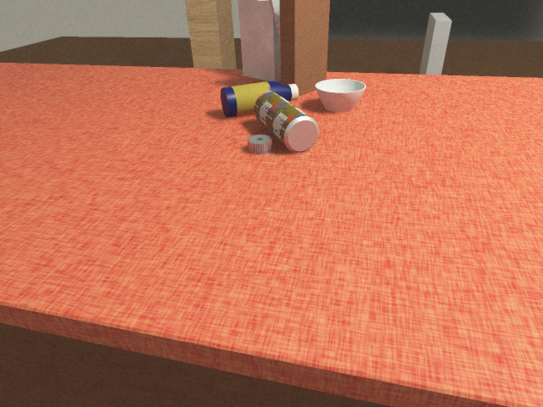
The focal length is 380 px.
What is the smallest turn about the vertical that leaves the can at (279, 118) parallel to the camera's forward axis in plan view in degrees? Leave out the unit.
20
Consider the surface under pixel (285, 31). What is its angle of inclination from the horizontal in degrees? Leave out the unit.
90
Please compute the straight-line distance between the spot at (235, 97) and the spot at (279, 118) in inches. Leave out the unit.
6
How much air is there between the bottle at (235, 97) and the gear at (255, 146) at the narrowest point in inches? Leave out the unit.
4
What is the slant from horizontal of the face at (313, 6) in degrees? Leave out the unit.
90
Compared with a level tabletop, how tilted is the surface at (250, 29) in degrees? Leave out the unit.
90
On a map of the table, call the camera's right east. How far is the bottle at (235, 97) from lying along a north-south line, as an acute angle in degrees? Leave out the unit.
70
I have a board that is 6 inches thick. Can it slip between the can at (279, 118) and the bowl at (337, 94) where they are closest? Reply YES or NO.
NO.
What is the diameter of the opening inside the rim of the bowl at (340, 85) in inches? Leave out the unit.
3
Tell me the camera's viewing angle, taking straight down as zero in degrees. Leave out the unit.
57
